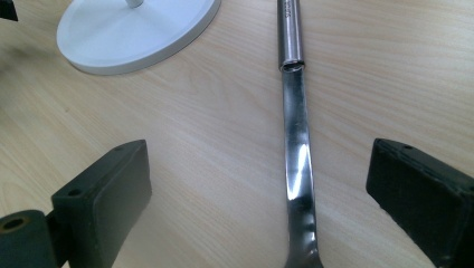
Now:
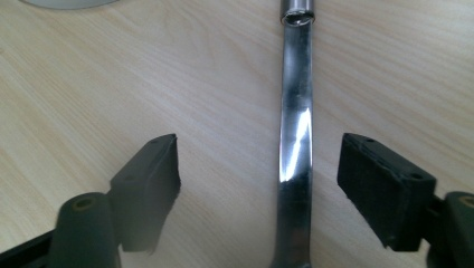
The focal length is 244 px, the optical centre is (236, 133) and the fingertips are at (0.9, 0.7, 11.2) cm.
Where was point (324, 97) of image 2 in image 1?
[319, 124]
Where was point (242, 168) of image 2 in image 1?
[258, 184]
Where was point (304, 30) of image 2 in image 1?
[297, 74]
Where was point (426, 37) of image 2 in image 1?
[409, 73]
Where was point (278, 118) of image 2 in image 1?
[283, 144]
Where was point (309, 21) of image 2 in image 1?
[301, 68]
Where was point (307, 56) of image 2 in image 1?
[302, 93]
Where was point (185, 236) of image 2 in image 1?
[213, 241]
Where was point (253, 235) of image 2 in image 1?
[270, 238]
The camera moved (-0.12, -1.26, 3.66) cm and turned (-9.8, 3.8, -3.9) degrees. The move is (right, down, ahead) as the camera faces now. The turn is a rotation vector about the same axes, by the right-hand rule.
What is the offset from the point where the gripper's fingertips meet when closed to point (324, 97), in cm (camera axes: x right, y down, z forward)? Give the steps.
In image 1: (319, 124)
Lens distortion: small
Without the rotation = (319, 124) rotated by (9.8, -3.8, 3.9) degrees = (305, 87)
Shift in x = 305 - 324 = -19 px
Pixels from centre = 305 - 236 = 69 px
Depth = (focal length × move right - pixels from centre × move ahead) / shift = (244 × (-0.12) - 69 × 3.66) / (-19) = (-29.28 - 252.54) / (-19) = -281.82 / (-19) = 14.8 cm
Right of the camera = (x - centre x) × depth / focal length = (324 - 236) × 14.8 / 244 = 5.3 cm
Down from the camera = (y - centre y) × depth / focal length = (97 - 133) × 14.8 / 244 = -2.2 cm
From the fingertips = (right, down, depth) - fingertips = (5.3, -2.2, 14.8) - (0.9, 0.7, 11.2) = (4.4, -2.9, 3.6) cm
Between the fingers? no
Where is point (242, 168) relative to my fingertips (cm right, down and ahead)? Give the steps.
In image 1: (258, 184)
Lens distortion: small
Without the rotation = (258, 184) rotated by (9.8, -3.8, 3.9) degrees = (239, 142)
Shift in y = 142 - 168 = -26 px
Pixels from centre = 142 - 133 = 9 px
Depth = (focal length × move down - pixels from centre × move ahead) / shift = (244 × (-1.26) - 9 × 3.66) / (-26) = (-307.44 - 32.94) / (-26) = -340.38 / (-26) = 13.1 cm
Right of the camera = (x - centre x) × depth / focal length = (242 - 236) × 13.1 / 244 = 0.3 cm
Down from the camera = (y - centre y) × depth / focal length = (168 - 133) × 13.1 / 244 = 1.9 cm
From the fingertips = (right, down, depth) - fingertips = (0.3, 1.9, 13.1) - (0.9, 0.7, 11.2) = (-0.6, 1.2, 1.9) cm
Between the fingers? maybe
